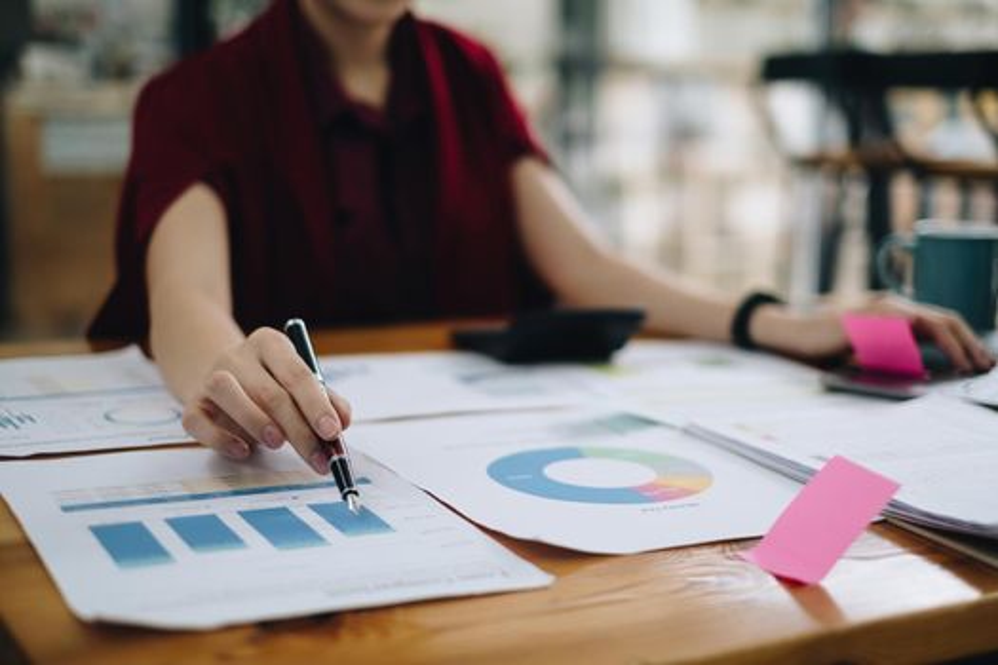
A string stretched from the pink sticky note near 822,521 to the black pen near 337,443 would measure 26 cm.
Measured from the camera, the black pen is 96 cm away.
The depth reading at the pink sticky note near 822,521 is 90 cm.
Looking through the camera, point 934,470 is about 99 cm away.
